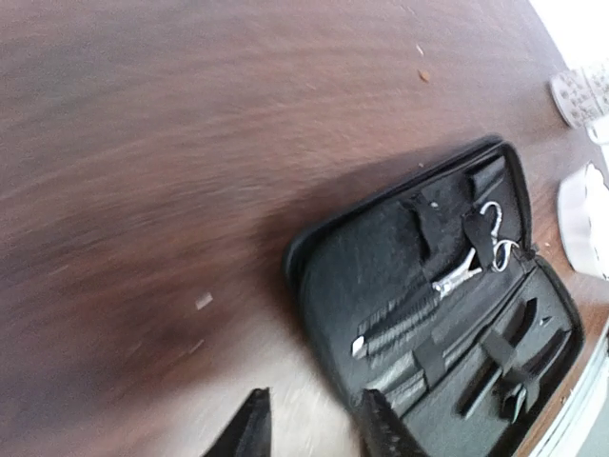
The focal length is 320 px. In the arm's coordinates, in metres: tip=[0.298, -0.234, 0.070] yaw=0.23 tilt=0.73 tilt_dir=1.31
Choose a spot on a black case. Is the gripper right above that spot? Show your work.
Black case: at (358, 267)
Spot straight below the gripper: (268, 368)
Error right in the image ≈ 0.040 m
Error up in the image ≈ 0.050 m
Image right, in the arm's axes = (cos(yaw), sin(yaw)) = (cos(0.23), sin(0.23)) = (0.974, 0.228)
Image up, in the arm's axes = (-sin(yaw), cos(yaw)) = (-0.228, 0.974)
Move = error right × image right + error up × image up = 0.040 × (0.974, 0.228) + 0.050 × (-0.228, 0.974) = (0.028, 0.058) m
Target = tip + move = (0.298, -0.234) + (0.028, 0.058) = (0.326, -0.176) m
Length of the move = √(0.028² + 0.058²) = 0.064 m
Lined up (within 0.02 m)? 0.064 ≥ 0.02, so no
